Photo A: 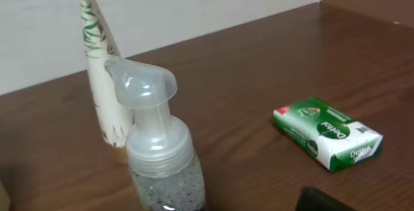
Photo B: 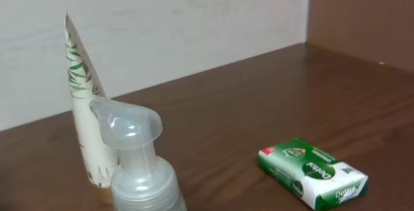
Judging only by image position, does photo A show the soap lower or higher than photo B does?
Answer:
higher
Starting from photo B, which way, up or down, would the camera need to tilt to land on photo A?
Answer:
down
